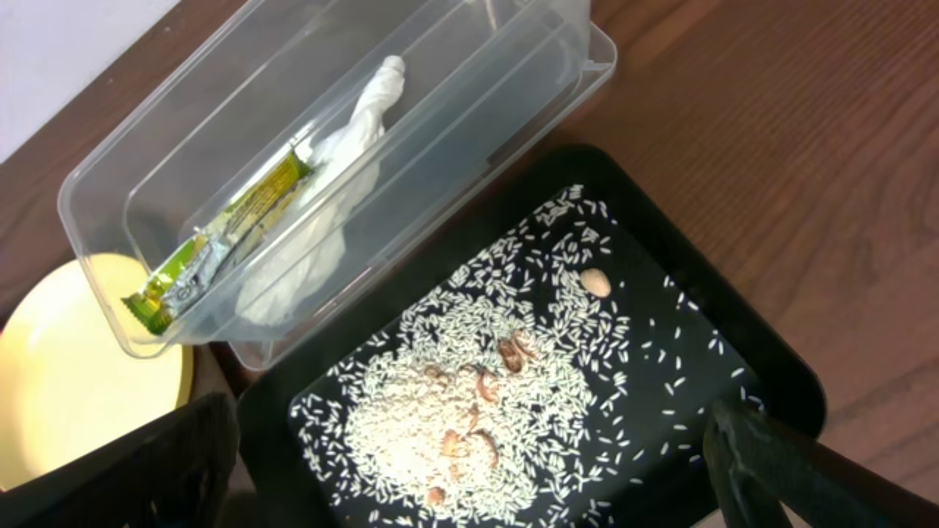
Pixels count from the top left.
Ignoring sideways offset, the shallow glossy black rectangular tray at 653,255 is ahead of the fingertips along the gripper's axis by 180 millimetres.
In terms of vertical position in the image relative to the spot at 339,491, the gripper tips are further up.
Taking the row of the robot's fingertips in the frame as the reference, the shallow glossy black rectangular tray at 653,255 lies above it.
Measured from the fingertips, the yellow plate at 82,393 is 397 millimetres away.
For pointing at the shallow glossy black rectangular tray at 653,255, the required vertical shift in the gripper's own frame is down.
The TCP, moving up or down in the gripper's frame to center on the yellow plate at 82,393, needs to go 169 millimetres down.
